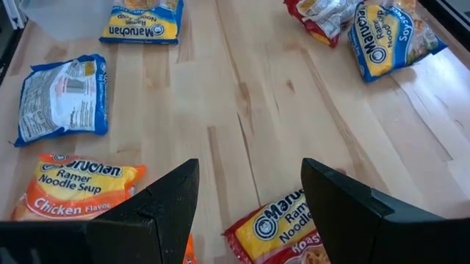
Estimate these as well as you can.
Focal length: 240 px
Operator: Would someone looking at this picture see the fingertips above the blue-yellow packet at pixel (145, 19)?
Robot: no
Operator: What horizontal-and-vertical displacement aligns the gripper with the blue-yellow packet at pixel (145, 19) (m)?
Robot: 0.154 left; 0.088 up
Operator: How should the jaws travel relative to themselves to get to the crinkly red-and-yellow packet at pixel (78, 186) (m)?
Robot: 0.176 left; 0.091 down; 0.121 forward
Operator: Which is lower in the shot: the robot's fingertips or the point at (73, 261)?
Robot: the point at (73, 261)
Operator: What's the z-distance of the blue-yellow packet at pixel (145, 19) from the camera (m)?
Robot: 0.388
